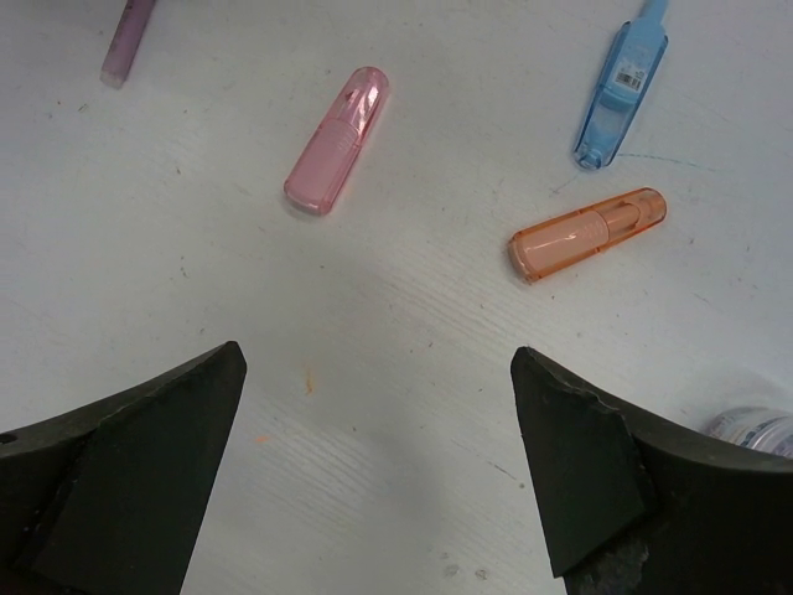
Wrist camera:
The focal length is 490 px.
### What depth does the camera see the pink pen near [312, 186] at? I need it in centimetres. Leave out the unit.
25.1

### What depth does the camera see the orange marker near [554, 244] at? I need it in centimetres. Leave out the unit.
24.6

### What depth does the camera see the blue marker near [637, 50] at? I need it in centimetres. Leave out the unit.
25.6

### What depth does the camera see the pink marker near [112, 77] at? I need it in centimetres. Leave out the unit.
27.1

